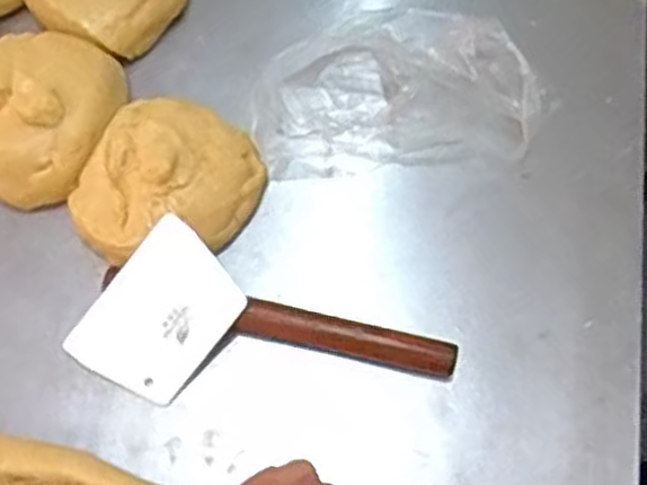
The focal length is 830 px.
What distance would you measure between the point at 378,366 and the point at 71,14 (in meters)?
0.390

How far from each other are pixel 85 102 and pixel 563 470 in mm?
471

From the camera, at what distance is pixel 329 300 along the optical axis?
0.669 metres

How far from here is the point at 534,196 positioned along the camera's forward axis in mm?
696

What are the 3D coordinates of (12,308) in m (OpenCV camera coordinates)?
(-0.248, 0.053, 0.667)

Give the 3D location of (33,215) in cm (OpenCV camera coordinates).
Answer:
(-23.6, -2.1, 68.0)

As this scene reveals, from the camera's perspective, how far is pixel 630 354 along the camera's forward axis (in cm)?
64.1

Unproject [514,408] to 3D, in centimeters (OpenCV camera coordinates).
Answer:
(14.6, 12.7, 62.8)

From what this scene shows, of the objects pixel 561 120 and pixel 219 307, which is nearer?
pixel 219 307

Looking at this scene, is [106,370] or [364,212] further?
[364,212]

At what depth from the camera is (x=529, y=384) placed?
2.076ft

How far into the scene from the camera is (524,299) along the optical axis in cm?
66.2

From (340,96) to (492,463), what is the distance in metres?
0.329

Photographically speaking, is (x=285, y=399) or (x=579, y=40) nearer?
(x=285, y=399)

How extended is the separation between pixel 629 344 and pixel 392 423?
0.197 m

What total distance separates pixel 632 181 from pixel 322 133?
267 millimetres

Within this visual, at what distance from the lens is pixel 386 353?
0.630m

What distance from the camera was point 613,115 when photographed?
0.723m

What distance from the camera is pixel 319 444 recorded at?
0.621 meters

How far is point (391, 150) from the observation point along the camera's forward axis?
27.88 inches

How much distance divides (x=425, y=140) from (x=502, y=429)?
0.248 meters
